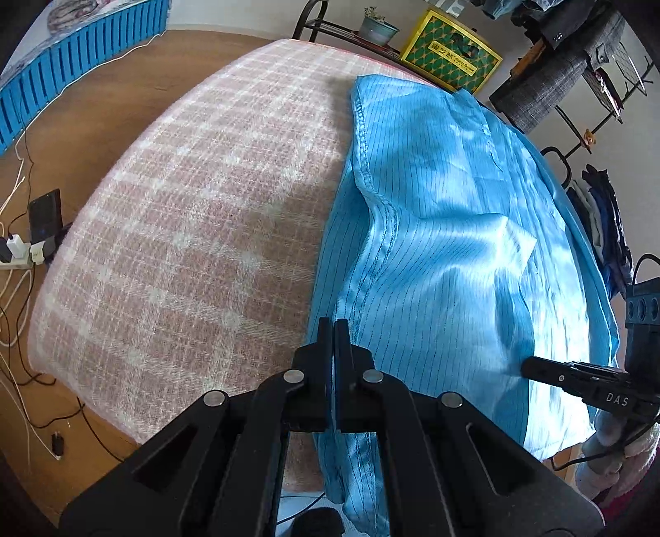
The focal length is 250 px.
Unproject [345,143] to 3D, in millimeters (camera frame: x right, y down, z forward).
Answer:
(15, -117, 234)

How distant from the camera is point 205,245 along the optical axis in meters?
0.152

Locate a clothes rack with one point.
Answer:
(603,124)

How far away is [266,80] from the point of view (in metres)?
0.268

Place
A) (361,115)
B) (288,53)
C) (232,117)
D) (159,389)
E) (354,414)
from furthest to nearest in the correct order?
(288,53) → (361,115) → (232,117) → (159,389) → (354,414)

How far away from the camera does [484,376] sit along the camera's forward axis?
15.7cm

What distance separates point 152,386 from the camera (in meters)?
0.107

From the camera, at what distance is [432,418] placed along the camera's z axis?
0.062 metres

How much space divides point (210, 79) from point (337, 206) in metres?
0.269

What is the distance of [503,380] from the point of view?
0.522 feet

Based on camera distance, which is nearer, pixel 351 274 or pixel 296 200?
pixel 351 274

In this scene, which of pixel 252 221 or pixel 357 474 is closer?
pixel 357 474

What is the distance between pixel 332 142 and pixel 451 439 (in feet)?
0.800

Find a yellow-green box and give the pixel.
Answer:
(452, 52)

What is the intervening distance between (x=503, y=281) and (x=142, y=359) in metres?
0.292

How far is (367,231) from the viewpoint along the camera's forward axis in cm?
17.8

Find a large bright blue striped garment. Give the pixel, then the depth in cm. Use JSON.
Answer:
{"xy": [450, 248], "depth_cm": 18.4}

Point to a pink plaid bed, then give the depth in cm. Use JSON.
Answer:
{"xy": [186, 231], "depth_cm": 15.3}

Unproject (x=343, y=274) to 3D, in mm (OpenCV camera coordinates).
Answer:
(8, 7, 161)

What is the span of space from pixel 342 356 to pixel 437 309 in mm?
101

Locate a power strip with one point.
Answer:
(21, 252)

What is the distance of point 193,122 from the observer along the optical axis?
0.202 m
